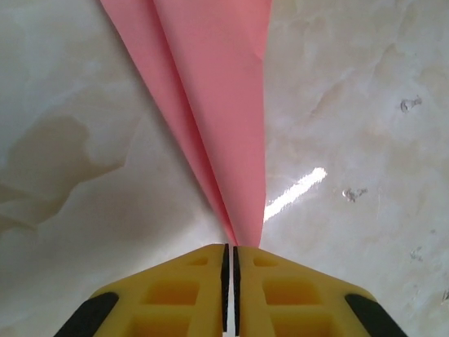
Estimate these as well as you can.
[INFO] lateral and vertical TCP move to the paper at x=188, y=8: Left by 16 millimetres; up by 65 millimetres.
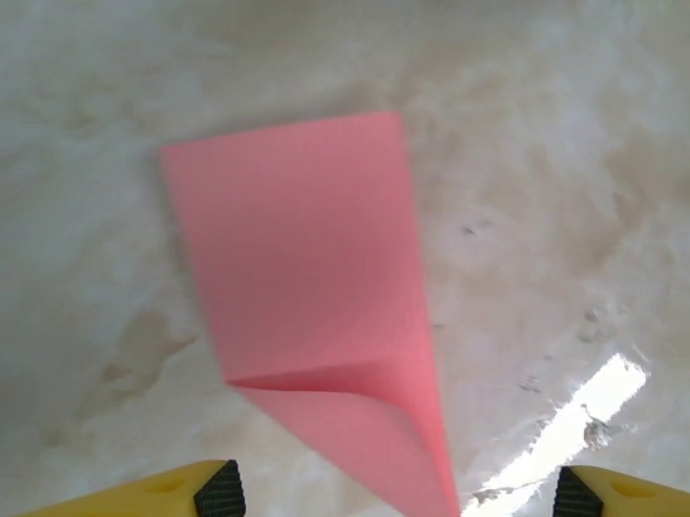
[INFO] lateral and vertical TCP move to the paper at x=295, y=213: Left by 46 millimetres; up by 12 millimetres.
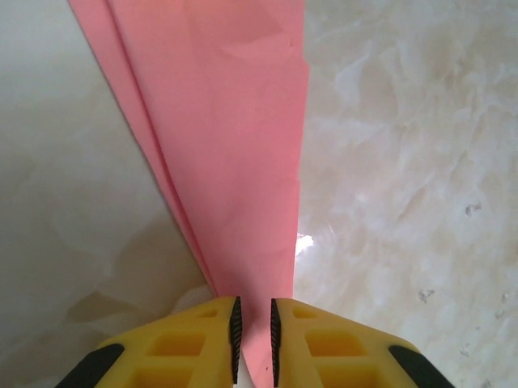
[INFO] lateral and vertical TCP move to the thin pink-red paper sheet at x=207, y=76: Left by 14 millimetres; up by 63 millimetres.
